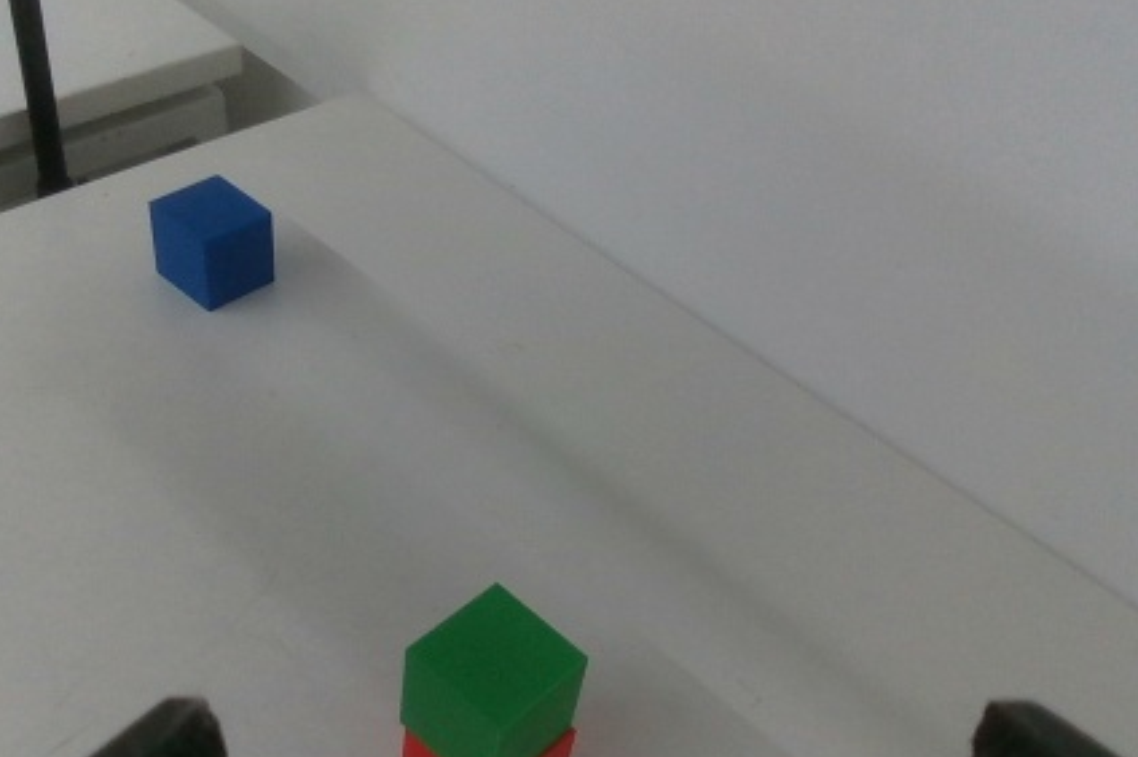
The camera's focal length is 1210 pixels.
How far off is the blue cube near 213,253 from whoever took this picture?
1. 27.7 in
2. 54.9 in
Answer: 1. 27.7 in
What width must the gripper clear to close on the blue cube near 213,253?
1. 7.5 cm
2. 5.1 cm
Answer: 1. 7.5 cm
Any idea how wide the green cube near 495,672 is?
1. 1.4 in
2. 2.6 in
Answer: 2. 2.6 in
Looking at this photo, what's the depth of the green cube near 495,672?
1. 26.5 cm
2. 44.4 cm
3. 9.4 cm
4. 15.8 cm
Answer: 2. 44.4 cm
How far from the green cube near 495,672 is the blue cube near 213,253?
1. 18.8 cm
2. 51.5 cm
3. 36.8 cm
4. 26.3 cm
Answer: 3. 36.8 cm
